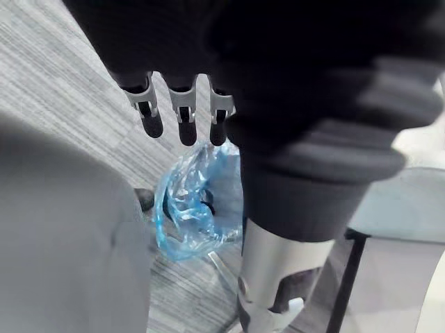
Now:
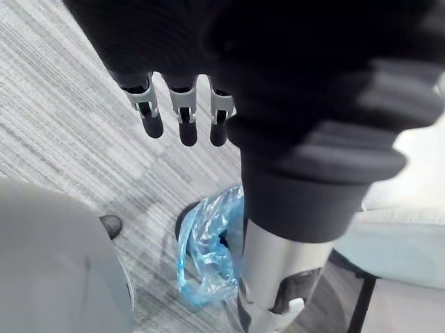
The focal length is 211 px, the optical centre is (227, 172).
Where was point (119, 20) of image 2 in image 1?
on the gripper
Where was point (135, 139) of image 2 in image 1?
[108, 106]
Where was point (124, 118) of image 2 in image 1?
[93, 83]
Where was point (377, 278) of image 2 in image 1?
[366, 237]
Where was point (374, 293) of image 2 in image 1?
[364, 253]
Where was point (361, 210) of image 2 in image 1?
hidden
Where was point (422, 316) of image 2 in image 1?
[410, 270]
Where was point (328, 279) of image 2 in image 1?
hidden
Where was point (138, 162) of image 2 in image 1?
[114, 130]
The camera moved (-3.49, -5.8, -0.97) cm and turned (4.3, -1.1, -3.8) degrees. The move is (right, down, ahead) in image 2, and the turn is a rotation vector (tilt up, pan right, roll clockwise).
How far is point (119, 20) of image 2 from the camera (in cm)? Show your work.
Match in image 1: it moves with the camera, so can't triangulate
Estimated depth ≈ 6.1 cm
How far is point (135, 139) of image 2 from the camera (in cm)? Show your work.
Match in image 1: (108, 106)
Lens distortion: small
Corrected for the turn = (108, 106) rotated by (-4.3, 1.1, 3.8) degrees = (120, 116)
Disparity in y = 116 - 139 = -23 px
Pixels from centre = 116 - 172 = -56 px
Depth = (focal length · move down - pixels from centre · move ahead) / disparity = (211 · (-5.8) - (-56) · (-0.97)) / (-23) = (-1223.8 - 54.32) / (-23) = -1278.12 / (-23) = 55.6 cm
